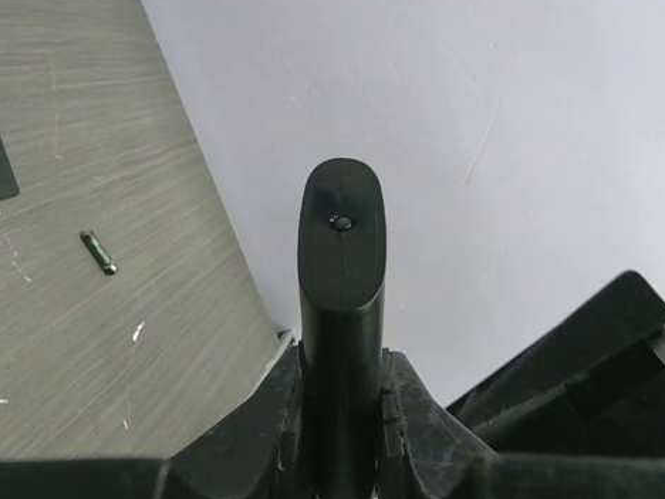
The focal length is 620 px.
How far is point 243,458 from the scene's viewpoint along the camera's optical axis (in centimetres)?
7.8

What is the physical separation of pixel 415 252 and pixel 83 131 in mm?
435

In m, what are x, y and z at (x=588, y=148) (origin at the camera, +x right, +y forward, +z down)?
(0.317, 0.752, -0.124)

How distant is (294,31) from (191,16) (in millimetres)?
131

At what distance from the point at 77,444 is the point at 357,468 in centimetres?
40.0

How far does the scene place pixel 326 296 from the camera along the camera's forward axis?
0.319 ft

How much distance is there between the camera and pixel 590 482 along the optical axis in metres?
0.033

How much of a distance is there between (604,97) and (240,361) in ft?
1.772

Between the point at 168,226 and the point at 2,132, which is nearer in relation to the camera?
the point at 2,132

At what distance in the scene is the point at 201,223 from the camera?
29.27 inches

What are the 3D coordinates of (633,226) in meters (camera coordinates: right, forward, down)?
(0.383, 0.769, -0.029)

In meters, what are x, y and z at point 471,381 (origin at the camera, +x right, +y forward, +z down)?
(0.197, 0.859, 0.188)

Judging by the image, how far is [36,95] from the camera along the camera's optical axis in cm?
52.9

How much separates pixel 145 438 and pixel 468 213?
0.481 m

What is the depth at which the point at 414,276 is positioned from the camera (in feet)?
2.729

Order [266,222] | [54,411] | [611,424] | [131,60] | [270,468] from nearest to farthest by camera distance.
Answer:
[270,468] → [611,424] → [54,411] → [131,60] → [266,222]

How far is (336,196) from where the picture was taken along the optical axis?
0.108m

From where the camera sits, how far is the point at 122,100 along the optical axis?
66.0 centimetres

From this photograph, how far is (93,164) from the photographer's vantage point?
22.69 inches

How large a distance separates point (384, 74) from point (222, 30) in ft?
0.684

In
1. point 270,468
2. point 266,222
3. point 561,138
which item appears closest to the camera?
point 270,468

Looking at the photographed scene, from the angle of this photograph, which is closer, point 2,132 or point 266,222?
point 2,132

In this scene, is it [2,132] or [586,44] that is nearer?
[2,132]
